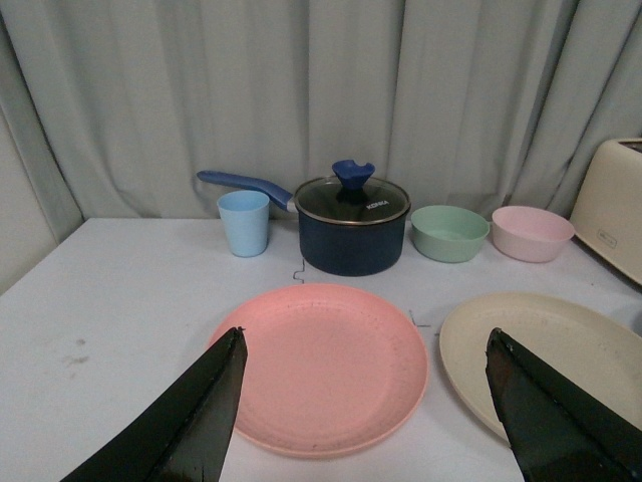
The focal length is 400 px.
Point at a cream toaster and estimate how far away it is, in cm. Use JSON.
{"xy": [607, 211], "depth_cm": 58.1}
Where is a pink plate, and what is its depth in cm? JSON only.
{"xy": [335, 379], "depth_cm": 41.2}
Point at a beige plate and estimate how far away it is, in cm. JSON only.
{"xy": [580, 341], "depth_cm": 44.3}
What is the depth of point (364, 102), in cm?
58.4
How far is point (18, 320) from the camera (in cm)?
49.2
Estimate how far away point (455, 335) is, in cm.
44.0
